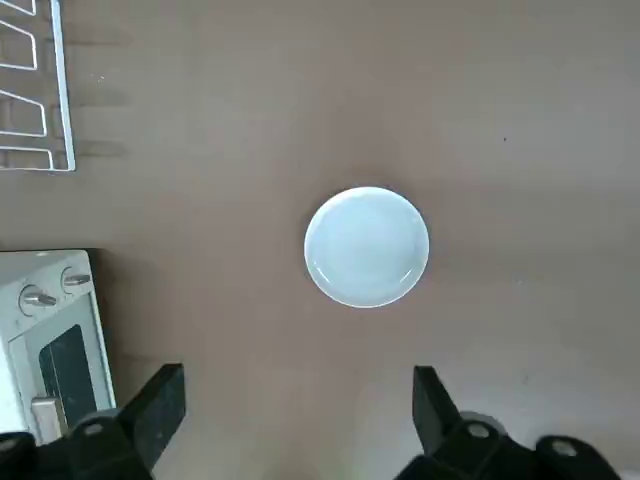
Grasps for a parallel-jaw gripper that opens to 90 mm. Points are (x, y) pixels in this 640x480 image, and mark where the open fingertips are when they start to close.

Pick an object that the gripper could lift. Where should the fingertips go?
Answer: [[347, 184], [368, 233]]

